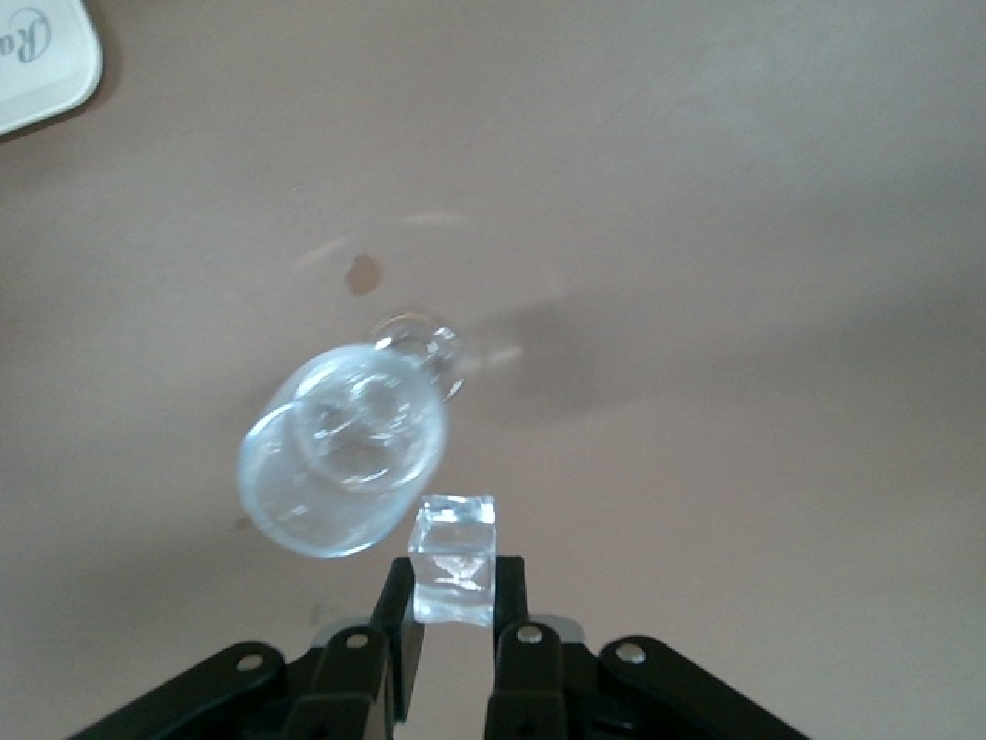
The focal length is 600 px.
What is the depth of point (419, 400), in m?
0.272
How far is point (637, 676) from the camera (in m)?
0.102
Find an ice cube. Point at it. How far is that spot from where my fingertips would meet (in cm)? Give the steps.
Where the fingertips would meet: at (457, 589), depth ≈ 16.4 cm
Ice cube: at (455, 560), depth ≈ 15.1 cm
Forward = object depth - fingertip depth = 15.1 - 16.4 = -1.3 cm
Right of the fingertips ≈ 0.0 cm
Down from the fingertips ≈ -1.2 cm
Distance = √(forward² + right² + down²) = √((-1.3)² + 0.0² + (-1.2)²) = 1.8 cm
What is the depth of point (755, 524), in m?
0.426
